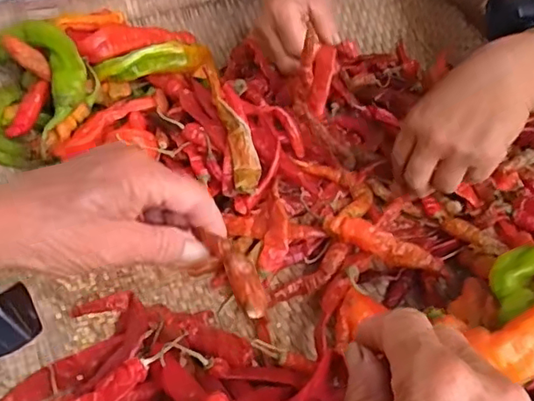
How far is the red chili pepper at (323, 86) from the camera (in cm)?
47.0
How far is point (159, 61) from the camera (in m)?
0.519
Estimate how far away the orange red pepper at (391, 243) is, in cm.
40.8
